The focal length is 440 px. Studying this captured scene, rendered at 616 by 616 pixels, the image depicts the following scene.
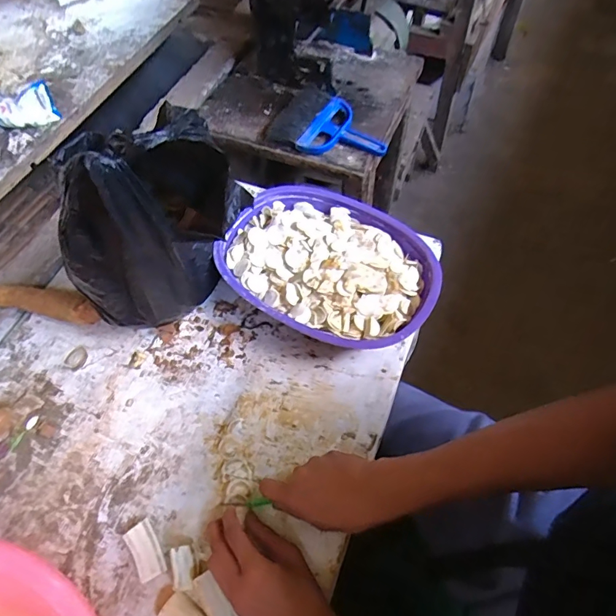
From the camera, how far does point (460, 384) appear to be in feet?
3.990

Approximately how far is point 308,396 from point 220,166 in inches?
11.93

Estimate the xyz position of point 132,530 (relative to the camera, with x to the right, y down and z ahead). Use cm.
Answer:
(-19.6, 24.8, 48.3)

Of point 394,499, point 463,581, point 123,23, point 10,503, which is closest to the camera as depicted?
point 394,499

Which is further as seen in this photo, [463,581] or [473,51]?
[473,51]

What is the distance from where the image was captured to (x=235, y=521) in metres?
0.462

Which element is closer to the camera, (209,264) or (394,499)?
(394,499)

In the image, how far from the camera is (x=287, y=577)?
0.420 m

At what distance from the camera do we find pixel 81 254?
0.458 meters

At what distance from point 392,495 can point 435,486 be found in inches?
1.54

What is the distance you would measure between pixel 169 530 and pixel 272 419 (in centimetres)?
16.7

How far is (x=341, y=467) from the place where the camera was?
1.460 ft

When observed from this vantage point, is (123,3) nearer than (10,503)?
No

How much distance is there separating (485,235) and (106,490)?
150.5 cm

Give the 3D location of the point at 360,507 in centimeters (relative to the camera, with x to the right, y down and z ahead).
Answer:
(4.9, 18.5, 40.6)

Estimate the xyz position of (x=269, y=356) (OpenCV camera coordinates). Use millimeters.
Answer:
(-53, 66, 592)

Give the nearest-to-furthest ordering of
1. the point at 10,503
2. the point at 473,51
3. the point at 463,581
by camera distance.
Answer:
the point at 463,581, the point at 10,503, the point at 473,51

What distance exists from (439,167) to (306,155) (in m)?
0.932

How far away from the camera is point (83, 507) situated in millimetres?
509

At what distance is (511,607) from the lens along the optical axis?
0.397 m

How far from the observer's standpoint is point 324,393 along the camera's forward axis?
0.563 meters

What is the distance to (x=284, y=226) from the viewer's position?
625 millimetres

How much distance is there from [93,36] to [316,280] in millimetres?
864
